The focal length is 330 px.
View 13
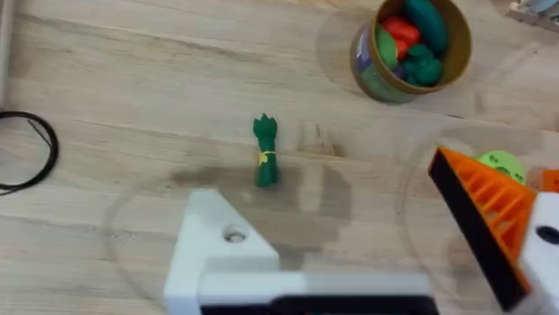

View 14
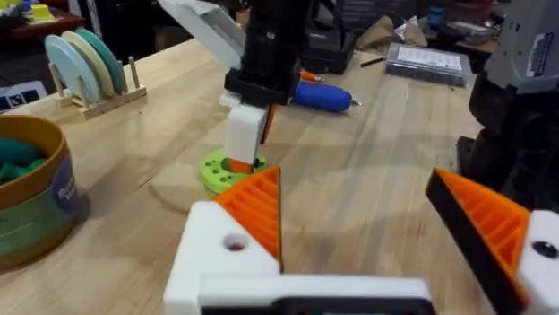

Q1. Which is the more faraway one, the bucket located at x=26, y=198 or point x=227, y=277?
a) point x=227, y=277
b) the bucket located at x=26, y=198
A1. b

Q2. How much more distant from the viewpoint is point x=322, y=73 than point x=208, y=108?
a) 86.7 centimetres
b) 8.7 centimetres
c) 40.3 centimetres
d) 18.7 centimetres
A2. d

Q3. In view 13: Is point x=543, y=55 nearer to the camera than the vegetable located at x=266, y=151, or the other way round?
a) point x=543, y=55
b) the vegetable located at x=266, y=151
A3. b

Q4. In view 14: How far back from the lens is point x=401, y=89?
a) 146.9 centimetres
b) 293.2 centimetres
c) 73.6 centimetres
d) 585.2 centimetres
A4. c

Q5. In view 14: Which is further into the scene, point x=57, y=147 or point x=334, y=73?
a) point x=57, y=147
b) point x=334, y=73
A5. b

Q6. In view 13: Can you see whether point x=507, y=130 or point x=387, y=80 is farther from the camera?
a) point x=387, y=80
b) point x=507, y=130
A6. b

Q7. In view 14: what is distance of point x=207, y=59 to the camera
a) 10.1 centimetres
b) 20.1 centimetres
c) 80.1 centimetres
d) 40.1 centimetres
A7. c

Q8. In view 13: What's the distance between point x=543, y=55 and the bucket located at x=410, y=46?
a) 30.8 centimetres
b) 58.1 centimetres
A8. a

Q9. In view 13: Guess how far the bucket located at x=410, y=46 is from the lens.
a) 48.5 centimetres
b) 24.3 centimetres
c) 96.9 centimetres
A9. a

